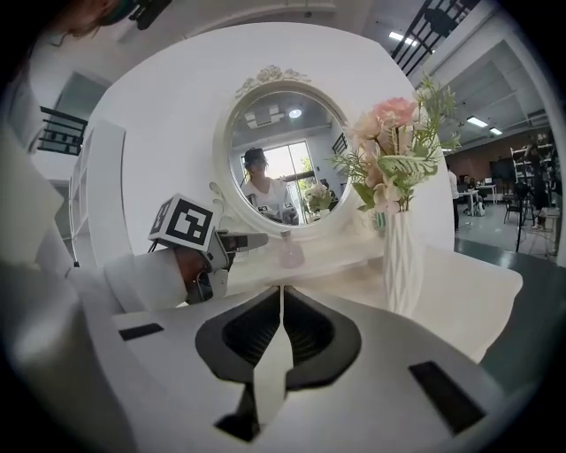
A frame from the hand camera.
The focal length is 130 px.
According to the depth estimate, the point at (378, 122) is 99 millimetres from the camera.
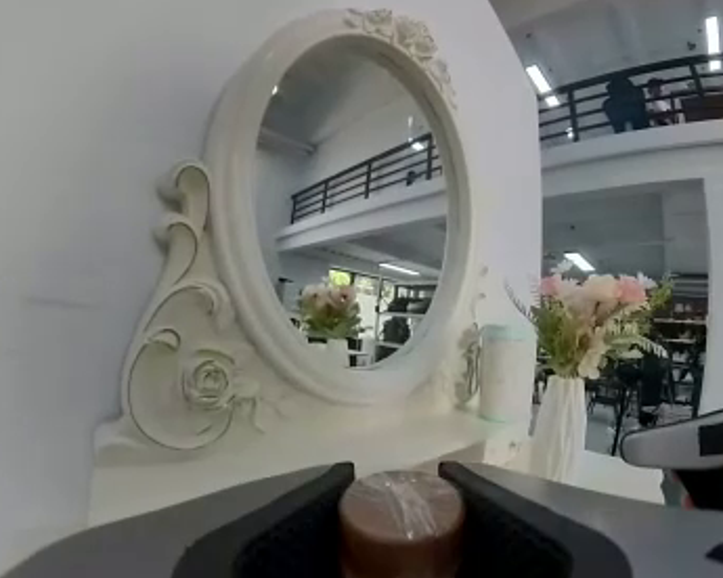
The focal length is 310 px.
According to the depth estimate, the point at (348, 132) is 498 millimetres from the camera.
